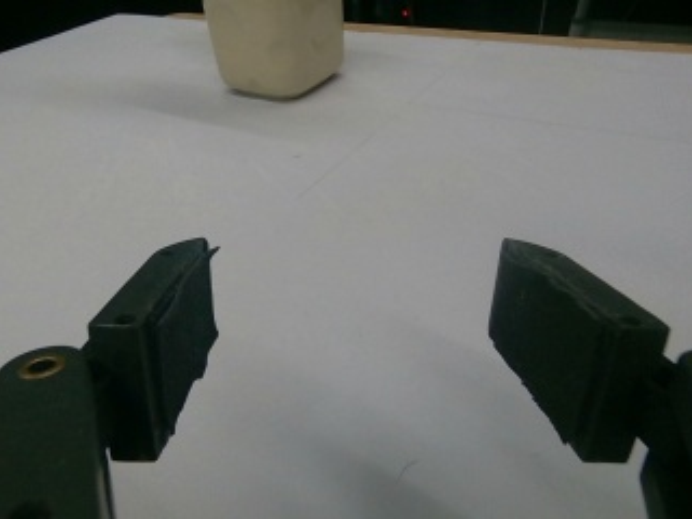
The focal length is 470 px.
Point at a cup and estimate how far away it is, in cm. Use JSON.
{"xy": [277, 42], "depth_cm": 31.1}
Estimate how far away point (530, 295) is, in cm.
8.7
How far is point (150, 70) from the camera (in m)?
0.435
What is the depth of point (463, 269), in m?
0.188
